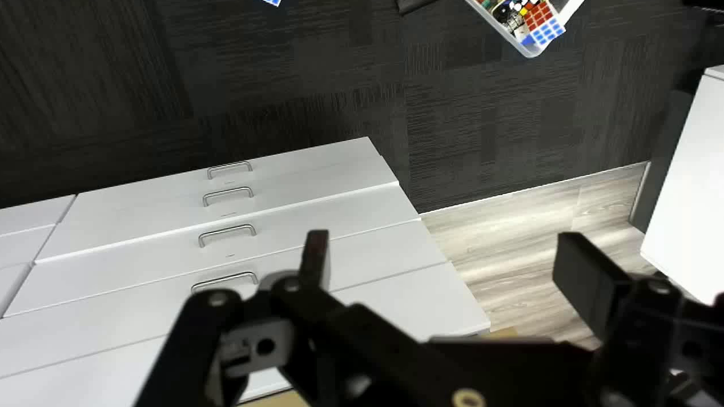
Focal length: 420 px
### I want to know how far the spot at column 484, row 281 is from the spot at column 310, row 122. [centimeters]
About 109.5 cm apart.

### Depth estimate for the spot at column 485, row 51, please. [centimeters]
Roughly 129.4 cm.

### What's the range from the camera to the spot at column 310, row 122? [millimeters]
1273 mm.

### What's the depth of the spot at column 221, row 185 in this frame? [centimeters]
Close to 105.7 cm.

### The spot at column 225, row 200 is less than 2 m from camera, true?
yep

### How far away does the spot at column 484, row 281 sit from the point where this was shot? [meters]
Looks like 1.866 m.

